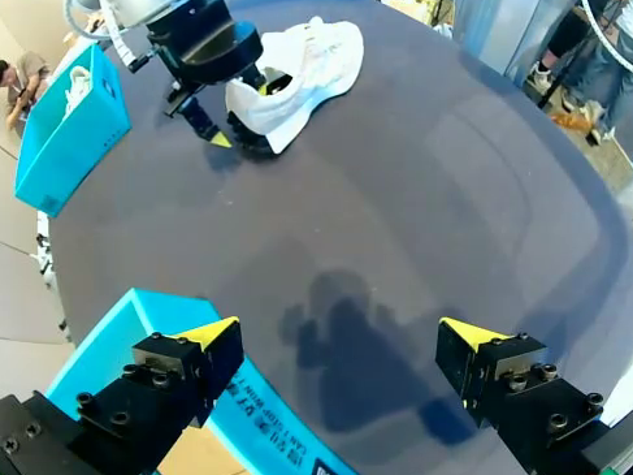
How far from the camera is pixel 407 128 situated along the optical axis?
367mm

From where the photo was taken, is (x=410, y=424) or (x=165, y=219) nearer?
(x=410, y=424)

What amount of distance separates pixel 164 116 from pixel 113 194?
17.8 centimetres

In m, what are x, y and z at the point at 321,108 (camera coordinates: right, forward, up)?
(0.005, 0.394, 0.199)

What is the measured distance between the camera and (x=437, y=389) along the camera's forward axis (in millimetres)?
274

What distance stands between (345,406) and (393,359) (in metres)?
0.082

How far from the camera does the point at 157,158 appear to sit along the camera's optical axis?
413 mm

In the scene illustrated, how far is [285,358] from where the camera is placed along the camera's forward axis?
307mm

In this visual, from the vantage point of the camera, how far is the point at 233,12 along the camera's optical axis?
0.532m

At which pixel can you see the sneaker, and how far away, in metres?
(304, 63), 0.308 metres

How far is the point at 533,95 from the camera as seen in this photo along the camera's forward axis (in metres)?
1.151

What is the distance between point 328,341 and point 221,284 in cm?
15.2

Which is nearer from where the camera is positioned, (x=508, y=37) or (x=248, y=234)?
(x=248, y=234)

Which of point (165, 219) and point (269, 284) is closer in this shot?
point (269, 284)

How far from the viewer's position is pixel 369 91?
0.394 m

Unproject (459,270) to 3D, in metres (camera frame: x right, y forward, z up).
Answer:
(0.177, 0.308, -0.043)

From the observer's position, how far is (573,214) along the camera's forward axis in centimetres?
29.7

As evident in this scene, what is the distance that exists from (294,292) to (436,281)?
0.172 metres
